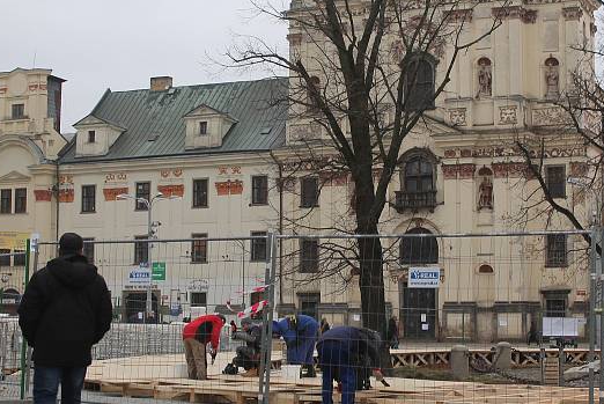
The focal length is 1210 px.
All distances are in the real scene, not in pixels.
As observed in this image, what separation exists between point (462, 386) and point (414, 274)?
3.40 m

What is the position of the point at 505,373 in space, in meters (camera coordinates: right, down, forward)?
(4.41, 3.72, 26.20)

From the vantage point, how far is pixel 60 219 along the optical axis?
227 feet

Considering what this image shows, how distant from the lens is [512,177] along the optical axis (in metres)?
56.0

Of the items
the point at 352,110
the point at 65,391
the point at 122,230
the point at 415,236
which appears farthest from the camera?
the point at 122,230

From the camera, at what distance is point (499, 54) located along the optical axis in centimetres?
5670

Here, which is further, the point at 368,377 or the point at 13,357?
the point at 13,357

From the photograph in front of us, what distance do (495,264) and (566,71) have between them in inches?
1554

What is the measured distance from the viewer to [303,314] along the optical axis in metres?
18.2

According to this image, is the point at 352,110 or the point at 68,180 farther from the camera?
the point at 68,180

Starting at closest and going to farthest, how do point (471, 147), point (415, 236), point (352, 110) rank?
point (415, 236), point (352, 110), point (471, 147)

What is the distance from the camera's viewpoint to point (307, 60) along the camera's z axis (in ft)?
200

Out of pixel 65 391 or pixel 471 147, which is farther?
pixel 471 147

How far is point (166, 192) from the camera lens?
66.2 m

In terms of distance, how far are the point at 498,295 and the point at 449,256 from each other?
264cm

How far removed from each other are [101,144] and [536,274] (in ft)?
178

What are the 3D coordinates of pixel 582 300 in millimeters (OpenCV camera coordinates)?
(3890, 1365, 16666)

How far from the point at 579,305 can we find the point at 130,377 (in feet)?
25.9

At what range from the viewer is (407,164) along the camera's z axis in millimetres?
58063

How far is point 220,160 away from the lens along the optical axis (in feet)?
213

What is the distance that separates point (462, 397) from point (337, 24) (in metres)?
14.6

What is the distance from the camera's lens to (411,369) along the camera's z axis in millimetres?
21806

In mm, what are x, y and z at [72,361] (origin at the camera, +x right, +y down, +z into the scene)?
(-1995, 1389, 10664)
